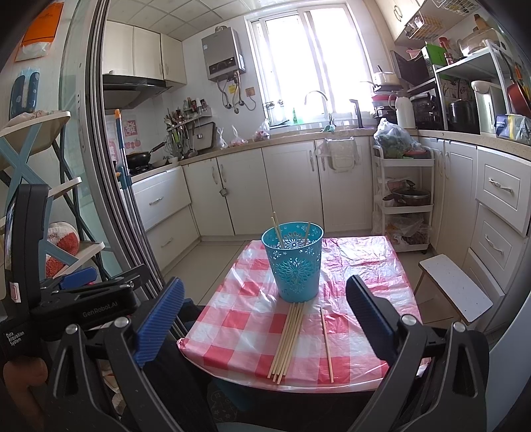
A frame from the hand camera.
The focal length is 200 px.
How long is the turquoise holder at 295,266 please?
approximately 0.192m

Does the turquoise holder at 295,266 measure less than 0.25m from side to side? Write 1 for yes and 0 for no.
1

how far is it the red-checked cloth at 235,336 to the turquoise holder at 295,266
approximately 0.197m

